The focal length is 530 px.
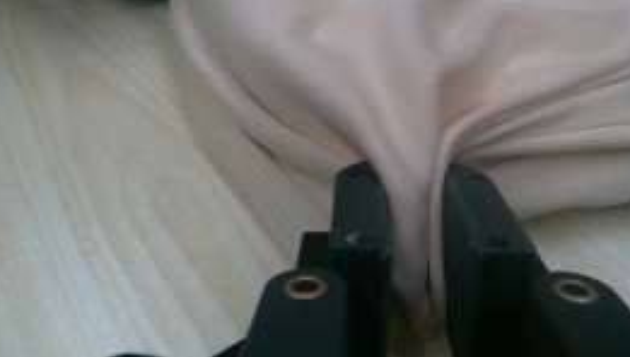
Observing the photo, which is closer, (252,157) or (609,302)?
(609,302)

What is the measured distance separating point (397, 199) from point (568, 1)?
8.2 cm

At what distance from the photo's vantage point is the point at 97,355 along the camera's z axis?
11.1cm

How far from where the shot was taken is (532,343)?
2.70 inches

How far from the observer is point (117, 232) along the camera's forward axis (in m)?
0.13

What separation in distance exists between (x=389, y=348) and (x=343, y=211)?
0.02 m

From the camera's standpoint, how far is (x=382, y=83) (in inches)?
4.27

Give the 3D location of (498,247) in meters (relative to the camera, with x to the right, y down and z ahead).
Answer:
(0.026, 0.010, 0.071)

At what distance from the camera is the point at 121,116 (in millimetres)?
146

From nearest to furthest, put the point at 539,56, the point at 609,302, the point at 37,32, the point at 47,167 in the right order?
the point at 609,302, the point at 539,56, the point at 47,167, the point at 37,32

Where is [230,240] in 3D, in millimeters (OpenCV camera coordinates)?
(-19, 14, 122)

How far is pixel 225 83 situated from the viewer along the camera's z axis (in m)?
0.13

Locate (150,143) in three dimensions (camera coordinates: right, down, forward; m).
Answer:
(-0.042, -0.009, 0.140)

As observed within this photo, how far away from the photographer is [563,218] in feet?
0.31

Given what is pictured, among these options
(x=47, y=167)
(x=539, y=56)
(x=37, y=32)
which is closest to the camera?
(x=539, y=56)

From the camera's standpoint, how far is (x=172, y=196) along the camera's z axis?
0.427ft

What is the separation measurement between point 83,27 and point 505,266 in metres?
0.15

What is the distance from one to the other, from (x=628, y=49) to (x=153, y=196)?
0.379ft

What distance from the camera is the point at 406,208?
3.67 inches

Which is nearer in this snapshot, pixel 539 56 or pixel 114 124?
pixel 539 56

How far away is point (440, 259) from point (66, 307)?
8.1cm

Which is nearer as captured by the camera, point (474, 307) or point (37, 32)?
point (474, 307)

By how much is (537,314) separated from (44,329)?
99mm
